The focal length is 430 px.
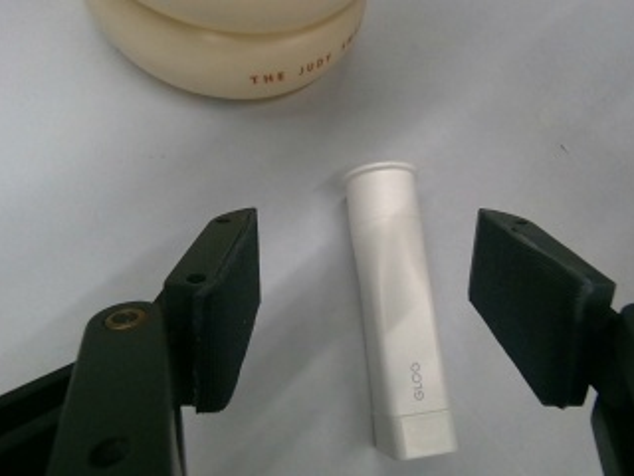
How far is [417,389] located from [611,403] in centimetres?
6.3

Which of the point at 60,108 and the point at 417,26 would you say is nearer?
the point at 60,108

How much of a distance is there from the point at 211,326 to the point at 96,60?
131 mm

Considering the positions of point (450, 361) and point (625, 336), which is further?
point (450, 361)

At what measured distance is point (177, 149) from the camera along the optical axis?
15.4 centimetres

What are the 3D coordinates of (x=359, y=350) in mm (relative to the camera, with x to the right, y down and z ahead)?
(15, 38, 145)

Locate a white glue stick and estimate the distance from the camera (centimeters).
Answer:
[401, 318], 12.9 centimeters

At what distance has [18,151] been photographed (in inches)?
5.63

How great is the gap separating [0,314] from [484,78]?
205mm

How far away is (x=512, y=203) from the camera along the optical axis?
0.176 m

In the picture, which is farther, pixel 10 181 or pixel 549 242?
pixel 10 181

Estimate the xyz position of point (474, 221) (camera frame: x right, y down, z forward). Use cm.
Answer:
(6.3, -0.7, 17.0)

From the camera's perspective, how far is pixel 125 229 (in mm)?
142

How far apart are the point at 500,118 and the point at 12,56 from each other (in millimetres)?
191

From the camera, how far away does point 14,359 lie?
125mm

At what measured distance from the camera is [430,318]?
0.433 ft

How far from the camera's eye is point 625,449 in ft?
0.204

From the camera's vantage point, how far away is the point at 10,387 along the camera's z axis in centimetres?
12.3
